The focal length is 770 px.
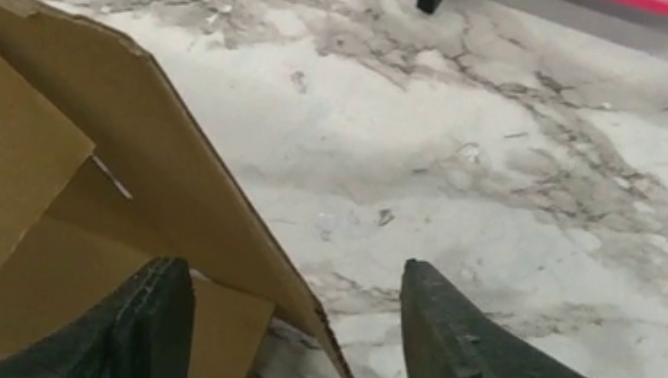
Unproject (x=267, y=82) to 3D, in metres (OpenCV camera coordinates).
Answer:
(-0.031, -0.049, 0.355)

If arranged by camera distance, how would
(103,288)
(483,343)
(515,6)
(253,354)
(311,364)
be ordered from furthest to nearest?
(515,6), (103,288), (311,364), (253,354), (483,343)

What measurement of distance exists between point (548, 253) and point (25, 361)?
0.24 m

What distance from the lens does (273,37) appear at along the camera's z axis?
365 millimetres

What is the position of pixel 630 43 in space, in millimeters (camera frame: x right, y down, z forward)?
(128, -63, 332)

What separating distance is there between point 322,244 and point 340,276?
0.02 m

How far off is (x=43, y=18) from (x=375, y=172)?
203 millimetres

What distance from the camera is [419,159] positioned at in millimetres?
325

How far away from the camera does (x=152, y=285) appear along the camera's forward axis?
0.411ft

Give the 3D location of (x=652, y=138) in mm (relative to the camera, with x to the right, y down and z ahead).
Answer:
(129, -20, 311)

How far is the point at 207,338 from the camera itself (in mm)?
287

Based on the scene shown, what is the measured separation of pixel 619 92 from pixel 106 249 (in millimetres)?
227

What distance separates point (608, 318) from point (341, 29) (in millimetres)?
175

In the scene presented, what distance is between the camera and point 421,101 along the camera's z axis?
33.7 cm

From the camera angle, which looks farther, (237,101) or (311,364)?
(237,101)

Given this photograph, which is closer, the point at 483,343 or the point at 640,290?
the point at 483,343

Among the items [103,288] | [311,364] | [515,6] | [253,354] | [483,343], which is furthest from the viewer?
[515,6]

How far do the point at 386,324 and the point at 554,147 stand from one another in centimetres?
10.0

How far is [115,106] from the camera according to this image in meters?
0.16

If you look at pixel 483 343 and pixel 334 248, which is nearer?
pixel 483 343

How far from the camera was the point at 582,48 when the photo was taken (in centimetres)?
33.4

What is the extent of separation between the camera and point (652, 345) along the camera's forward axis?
10.92 inches

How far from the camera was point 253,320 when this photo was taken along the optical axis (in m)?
0.28
